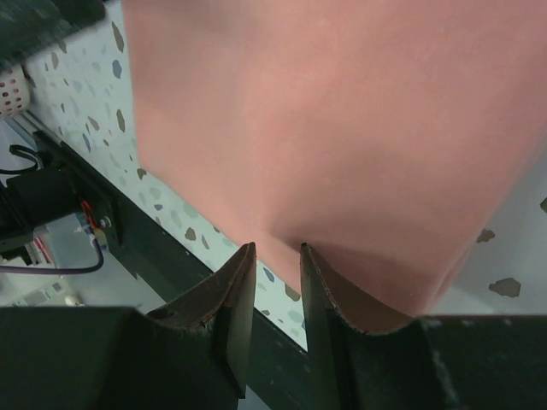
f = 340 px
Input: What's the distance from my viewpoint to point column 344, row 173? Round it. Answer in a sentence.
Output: Point column 344, row 173 appears at a camera distance of 14 cm.
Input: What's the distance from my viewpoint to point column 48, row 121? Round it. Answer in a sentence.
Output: Point column 48, row 121 appears at a camera distance of 41 cm.
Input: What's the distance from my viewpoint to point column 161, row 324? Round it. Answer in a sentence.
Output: Point column 161, row 324 appears at a camera distance of 4 cm.
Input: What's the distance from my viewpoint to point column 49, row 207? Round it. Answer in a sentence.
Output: Point column 49, row 207 appears at a camera distance of 38 cm.
